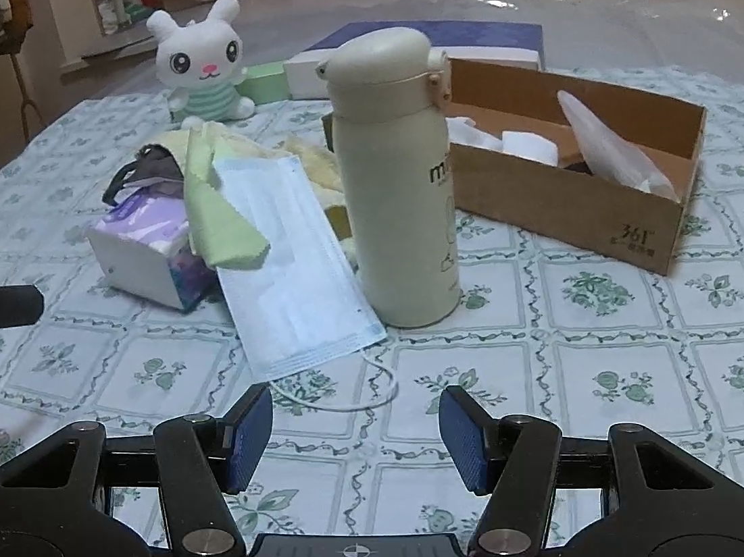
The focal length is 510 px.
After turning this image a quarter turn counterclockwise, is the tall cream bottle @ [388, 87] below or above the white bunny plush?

above

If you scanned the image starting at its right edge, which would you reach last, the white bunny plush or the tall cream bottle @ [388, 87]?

the white bunny plush

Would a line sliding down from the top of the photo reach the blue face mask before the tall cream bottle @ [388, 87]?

no

